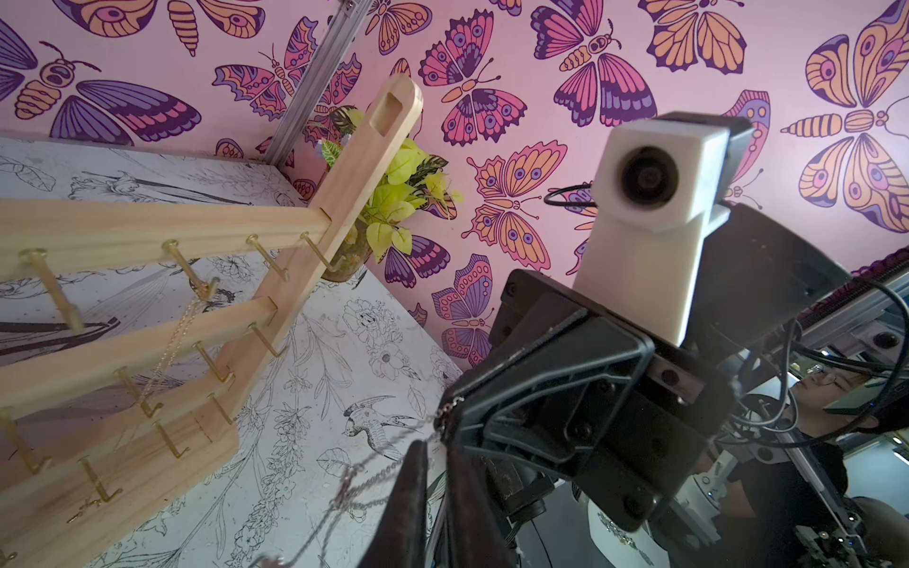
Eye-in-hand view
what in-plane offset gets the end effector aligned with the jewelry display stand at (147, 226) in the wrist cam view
About 122 mm to the left and 46 mm up.

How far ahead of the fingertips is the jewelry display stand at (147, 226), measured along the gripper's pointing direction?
Approximately 66 mm.

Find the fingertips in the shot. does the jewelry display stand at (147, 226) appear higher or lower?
In the shot, the jewelry display stand at (147, 226) appears higher than the fingertips.

